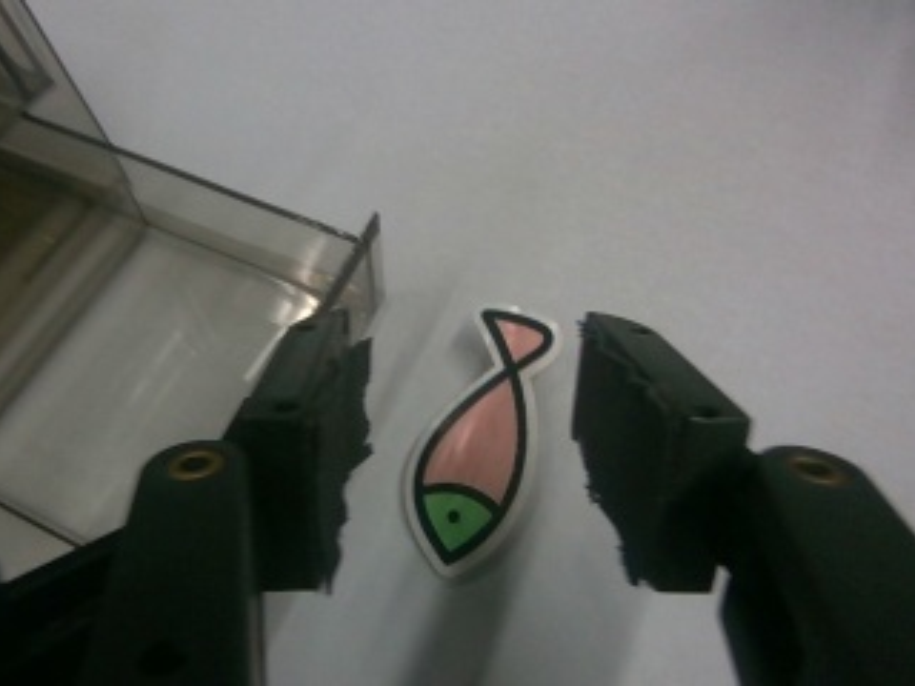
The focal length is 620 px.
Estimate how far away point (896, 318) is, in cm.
14.6
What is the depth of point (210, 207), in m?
0.168
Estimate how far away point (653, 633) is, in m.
0.115
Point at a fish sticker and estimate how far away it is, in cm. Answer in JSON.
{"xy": [470, 473], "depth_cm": 12.6}
